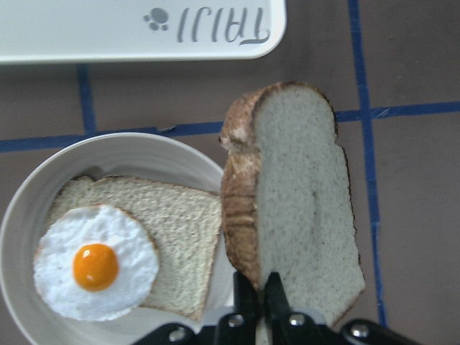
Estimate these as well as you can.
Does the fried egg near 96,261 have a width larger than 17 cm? No
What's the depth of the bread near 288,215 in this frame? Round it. 16 cm
